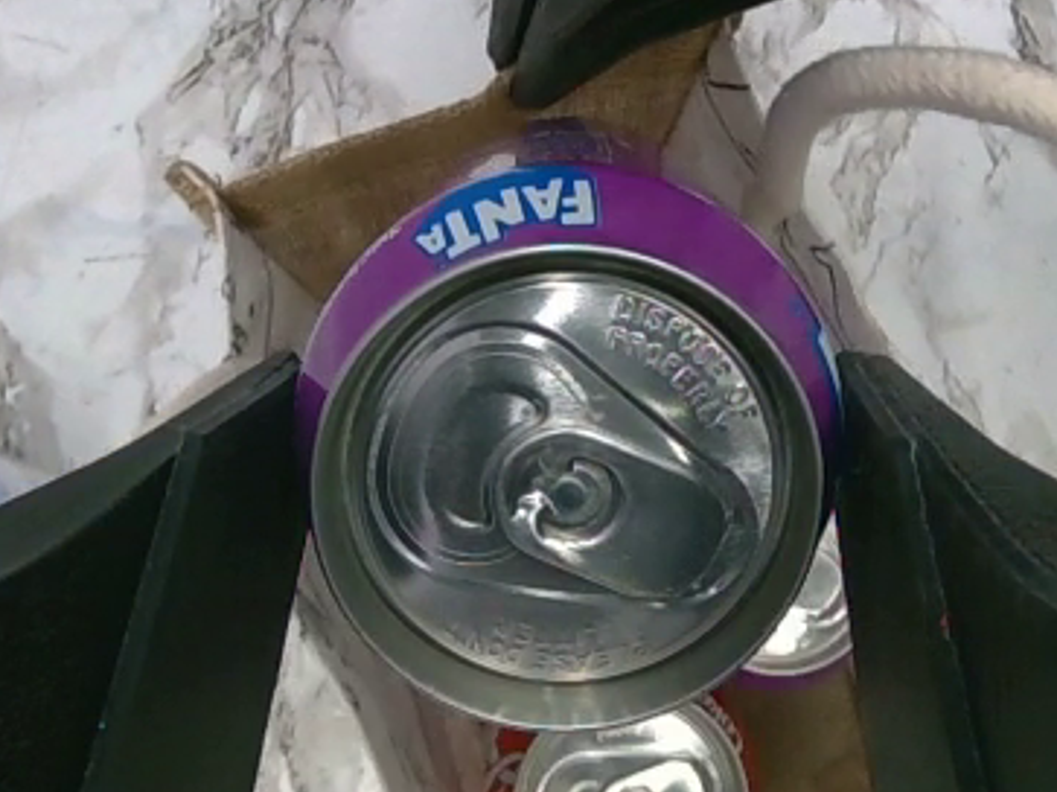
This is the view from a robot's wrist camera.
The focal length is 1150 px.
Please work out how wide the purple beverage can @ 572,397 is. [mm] 61 mm.
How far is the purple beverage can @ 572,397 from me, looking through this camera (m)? 0.120 m.
